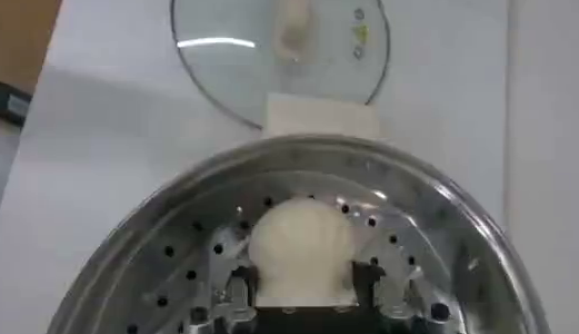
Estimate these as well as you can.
| true distance the point at 339,188 to the steamed baozi at pixel 300,246 (centimeters) | 8.3 |
| true distance the point at 500,62 to the point at 541,40 (centimeters) | 6.1 |
| true distance the point at 180,258 to the point at 562,27 (centimeters) | 60.6 |
| true distance the point at 409,53 to the point at 489,161 (centimeters) | 18.9 |
| the steamed baozi at pixel 300,246 depth estimate (centimeters) | 20.6 |
| the point at 500,62 vs the point at 180,258 closest | point at 180,258 |
| depth of the point at 541,40 (centimeters) | 53.9 |
